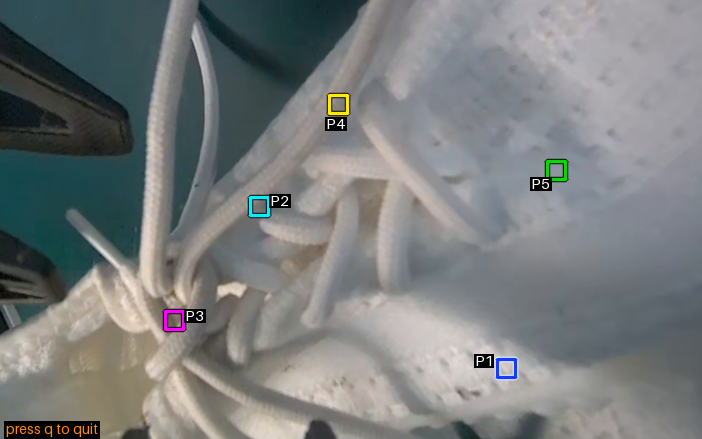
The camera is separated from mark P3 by 11 cm.
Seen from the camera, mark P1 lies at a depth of 11 cm.
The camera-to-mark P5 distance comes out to 10 cm.
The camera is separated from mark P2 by 11 cm.
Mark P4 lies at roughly 10 cm from the camera.
